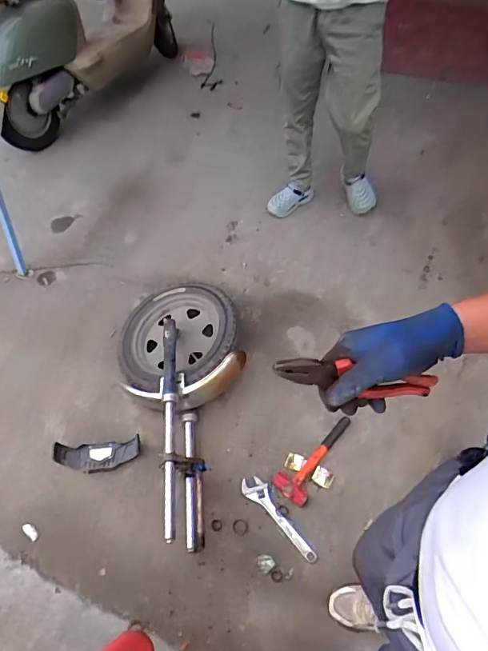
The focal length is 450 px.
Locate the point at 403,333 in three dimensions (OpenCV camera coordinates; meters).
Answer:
(0.155, 0.007, 0.437)

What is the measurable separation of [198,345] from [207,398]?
176mm

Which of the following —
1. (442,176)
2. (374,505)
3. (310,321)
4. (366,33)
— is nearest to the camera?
(366,33)

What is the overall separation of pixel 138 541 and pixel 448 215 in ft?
5.11

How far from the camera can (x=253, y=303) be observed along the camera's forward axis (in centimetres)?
157.4

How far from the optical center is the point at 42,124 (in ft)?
6.02

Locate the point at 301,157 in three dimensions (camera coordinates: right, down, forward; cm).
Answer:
(20.1, -58.9, 158.0)

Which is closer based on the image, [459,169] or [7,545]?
[7,545]

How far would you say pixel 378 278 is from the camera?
5.200 feet

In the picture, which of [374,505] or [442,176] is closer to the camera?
[374,505]

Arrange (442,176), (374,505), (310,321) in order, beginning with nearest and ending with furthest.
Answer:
(374,505) → (310,321) → (442,176)

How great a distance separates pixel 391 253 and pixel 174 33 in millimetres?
1420

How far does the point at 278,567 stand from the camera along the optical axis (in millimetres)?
1147

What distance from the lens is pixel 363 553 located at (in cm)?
73.1

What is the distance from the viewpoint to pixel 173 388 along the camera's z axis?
1.28m

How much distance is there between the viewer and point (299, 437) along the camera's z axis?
4.378 feet

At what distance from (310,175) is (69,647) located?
156.1 centimetres

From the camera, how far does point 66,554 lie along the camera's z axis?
1.17 metres

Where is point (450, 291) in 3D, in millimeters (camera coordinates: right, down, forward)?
(720, -118, 1568)

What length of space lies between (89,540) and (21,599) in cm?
19.3

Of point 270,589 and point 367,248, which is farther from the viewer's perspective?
point 367,248

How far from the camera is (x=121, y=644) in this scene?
43.3 cm

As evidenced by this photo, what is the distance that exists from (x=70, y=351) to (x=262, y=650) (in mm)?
1042
